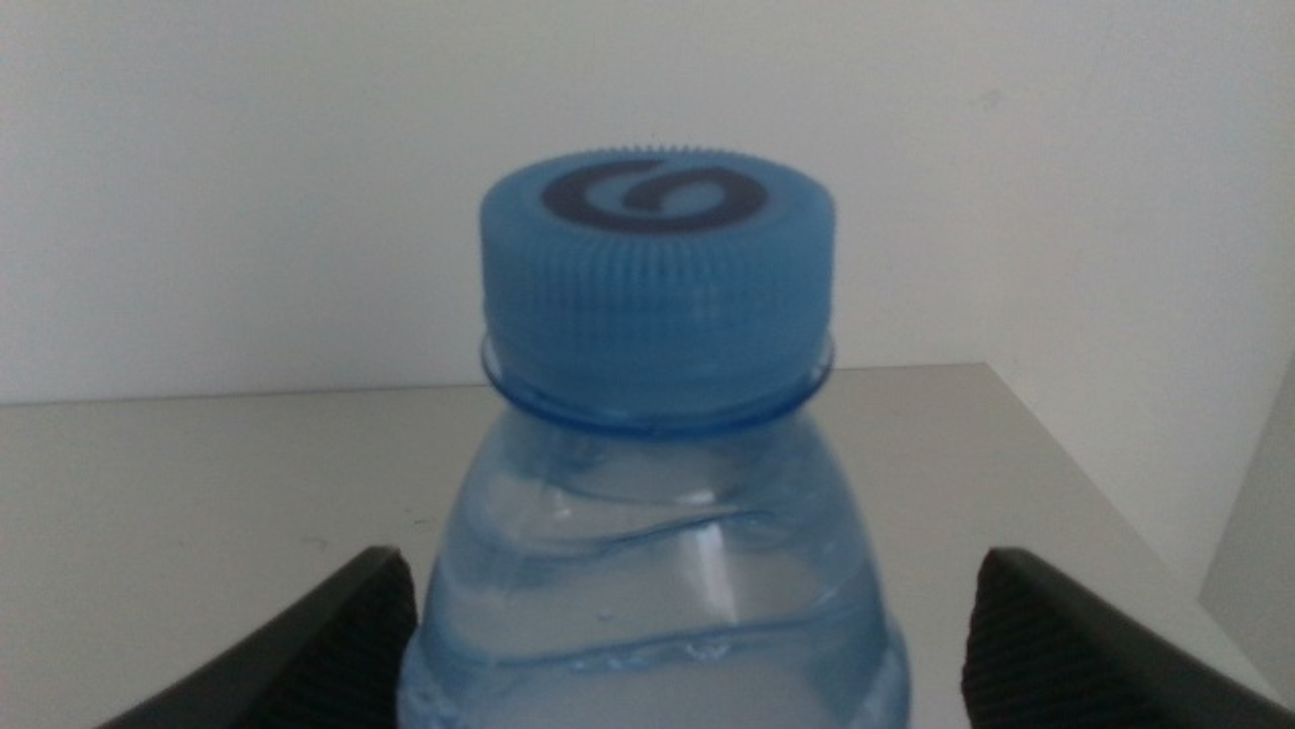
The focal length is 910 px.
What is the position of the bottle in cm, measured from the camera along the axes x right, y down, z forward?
(0.2, 6.8, 26.8)
